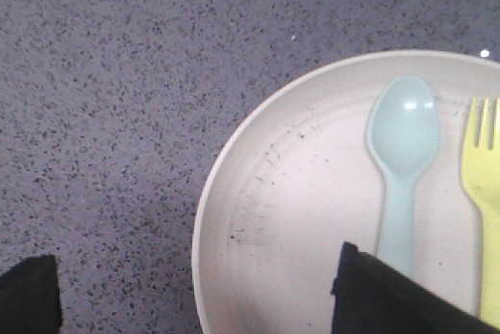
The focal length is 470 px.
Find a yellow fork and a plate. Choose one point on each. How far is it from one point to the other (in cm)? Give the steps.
Yellow fork: pixel (482, 139), depth ≈ 22.9 cm
Plate: pixel (293, 189), depth ≈ 23.8 cm
Gap in the image plane ≈ 9.2 cm
Depth gap = 23.8 − 22.9 = 0.9 cm
Distance = √(gap in the image plane² + depth gap²) = √(9.2² + 0.9²) = 9.2 cm
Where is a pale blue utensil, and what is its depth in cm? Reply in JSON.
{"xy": [402, 126], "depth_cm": 23.2}
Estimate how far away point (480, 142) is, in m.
0.229
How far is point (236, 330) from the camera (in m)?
0.216
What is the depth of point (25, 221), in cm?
24.9
